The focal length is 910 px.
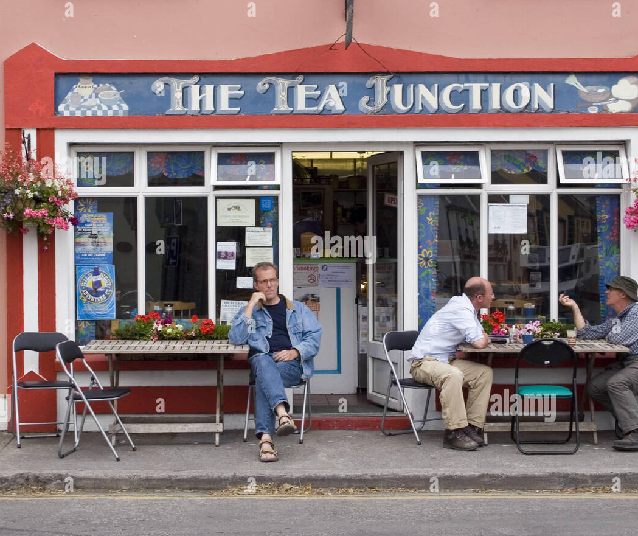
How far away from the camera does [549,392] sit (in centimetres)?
806

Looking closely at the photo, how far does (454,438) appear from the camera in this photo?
26.8 feet

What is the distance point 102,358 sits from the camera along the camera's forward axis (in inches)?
357

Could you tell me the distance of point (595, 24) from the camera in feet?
29.5

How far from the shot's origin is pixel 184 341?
8.85 meters

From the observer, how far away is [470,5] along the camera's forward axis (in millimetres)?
8994

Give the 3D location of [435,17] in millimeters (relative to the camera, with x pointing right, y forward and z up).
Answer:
(1152, 8987, 2484)

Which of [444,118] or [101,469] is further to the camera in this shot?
[444,118]

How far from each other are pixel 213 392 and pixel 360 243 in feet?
8.10

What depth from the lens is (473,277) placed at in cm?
862

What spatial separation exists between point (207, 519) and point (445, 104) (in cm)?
473

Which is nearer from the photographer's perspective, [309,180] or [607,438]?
[607,438]

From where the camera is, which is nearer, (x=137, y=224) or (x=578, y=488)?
(x=578, y=488)

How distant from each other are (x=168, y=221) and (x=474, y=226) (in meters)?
3.08

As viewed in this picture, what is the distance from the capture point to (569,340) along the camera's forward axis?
856 centimetres

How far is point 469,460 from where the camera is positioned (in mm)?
7758

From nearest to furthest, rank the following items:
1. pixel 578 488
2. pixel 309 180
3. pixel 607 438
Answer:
pixel 578 488, pixel 607 438, pixel 309 180

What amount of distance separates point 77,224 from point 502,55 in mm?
4541

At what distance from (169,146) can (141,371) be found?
88.8 inches

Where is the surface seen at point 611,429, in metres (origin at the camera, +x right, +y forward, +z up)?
(2.93, 9.00, -1.61)

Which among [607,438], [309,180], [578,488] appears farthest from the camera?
[309,180]

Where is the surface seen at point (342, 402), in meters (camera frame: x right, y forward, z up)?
(0.25, 9.62, -1.43)

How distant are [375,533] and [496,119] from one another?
15.0 feet
